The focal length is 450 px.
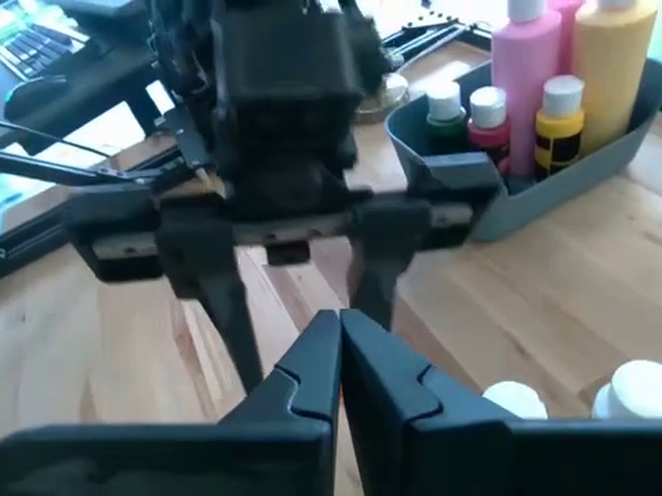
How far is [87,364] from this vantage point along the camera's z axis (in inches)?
16.21

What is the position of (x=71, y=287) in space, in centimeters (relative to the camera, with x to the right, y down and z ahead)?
(-30.3, 4.6, 49.9)

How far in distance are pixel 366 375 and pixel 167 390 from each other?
0.341 m

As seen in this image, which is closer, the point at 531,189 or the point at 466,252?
the point at 531,189

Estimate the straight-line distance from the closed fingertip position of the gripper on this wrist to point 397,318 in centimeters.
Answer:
26.1

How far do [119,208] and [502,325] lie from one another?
27.9 centimetres

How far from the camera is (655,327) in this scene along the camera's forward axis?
31.0 cm

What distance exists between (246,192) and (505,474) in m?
0.164

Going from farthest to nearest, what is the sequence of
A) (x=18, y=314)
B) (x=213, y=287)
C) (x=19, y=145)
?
(x=19, y=145), (x=18, y=314), (x=213, y=287)

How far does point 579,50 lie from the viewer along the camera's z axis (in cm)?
34.3

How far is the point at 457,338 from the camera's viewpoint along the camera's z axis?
340 millimetres

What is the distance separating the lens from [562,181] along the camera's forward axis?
36.6 centimetres

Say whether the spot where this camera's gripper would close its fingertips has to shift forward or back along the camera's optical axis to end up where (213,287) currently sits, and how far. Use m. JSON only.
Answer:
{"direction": "forward", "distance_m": 0.061}

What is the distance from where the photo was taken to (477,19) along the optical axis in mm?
647

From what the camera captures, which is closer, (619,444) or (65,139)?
(619,444)

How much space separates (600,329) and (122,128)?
30.36 inches

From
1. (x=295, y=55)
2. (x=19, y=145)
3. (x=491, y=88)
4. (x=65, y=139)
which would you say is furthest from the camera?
(x=65, y=139)

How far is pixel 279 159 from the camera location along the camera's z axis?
0.185 m

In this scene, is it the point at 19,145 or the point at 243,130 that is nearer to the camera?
the point at 243,130

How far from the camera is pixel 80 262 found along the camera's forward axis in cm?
52.9

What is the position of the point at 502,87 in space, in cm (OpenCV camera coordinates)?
(14.1, -13.3, 37.6)

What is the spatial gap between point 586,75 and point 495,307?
0.626ft

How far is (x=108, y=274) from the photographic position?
0.196m

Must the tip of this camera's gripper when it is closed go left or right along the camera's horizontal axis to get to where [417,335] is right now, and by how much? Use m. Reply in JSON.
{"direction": "right", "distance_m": 0.062}

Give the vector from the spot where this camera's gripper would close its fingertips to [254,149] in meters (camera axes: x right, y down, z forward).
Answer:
(-0.034, -0.057, 0.066)

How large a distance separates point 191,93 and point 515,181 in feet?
1.250

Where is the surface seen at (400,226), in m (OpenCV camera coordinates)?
(0.028, -0.009, 0.187)
